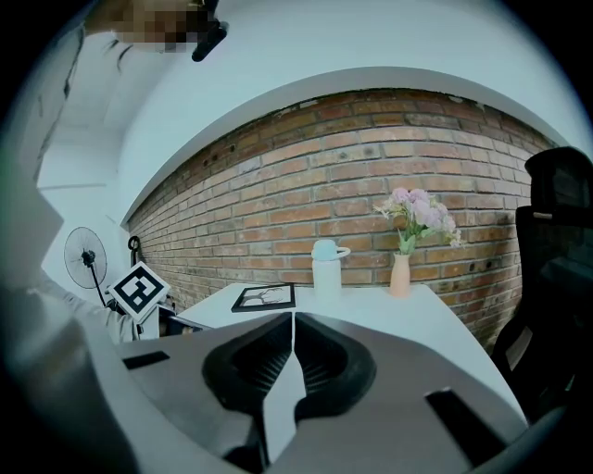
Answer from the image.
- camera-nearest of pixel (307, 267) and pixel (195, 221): pixel (307, 267)
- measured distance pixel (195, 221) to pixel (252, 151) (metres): 0.492
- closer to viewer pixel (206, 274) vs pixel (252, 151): pixel (252, 151)
